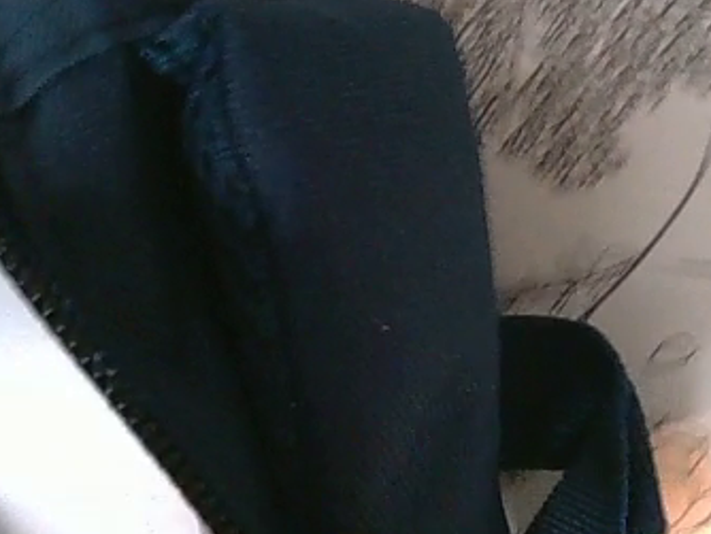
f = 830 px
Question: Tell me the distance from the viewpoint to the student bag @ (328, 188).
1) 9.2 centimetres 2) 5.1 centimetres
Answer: 1

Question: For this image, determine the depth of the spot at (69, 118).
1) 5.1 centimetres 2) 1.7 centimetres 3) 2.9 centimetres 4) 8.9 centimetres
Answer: 4

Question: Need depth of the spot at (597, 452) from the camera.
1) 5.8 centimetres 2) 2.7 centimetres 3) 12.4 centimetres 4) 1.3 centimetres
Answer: 3

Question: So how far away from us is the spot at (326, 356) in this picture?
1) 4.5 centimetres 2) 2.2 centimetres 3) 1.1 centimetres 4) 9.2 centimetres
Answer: 4

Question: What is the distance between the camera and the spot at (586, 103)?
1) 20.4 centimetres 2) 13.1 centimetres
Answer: 2

